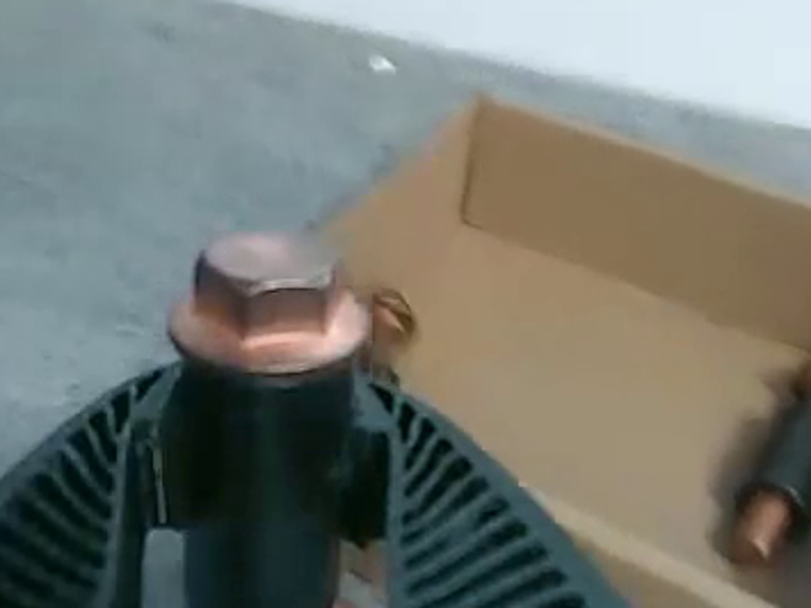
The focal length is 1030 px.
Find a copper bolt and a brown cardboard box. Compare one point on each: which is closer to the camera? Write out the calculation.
Copper bolt: pixel (270, 307), depth ~ 10.2 cm
Brown cardboard box: pixel (615, 298), depth ~ 33.2 cm
Depths: 10.2 < 33.2
Answer: copper bolt
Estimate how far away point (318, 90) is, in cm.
44.7
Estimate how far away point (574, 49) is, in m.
0.47
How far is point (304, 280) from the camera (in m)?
0.10
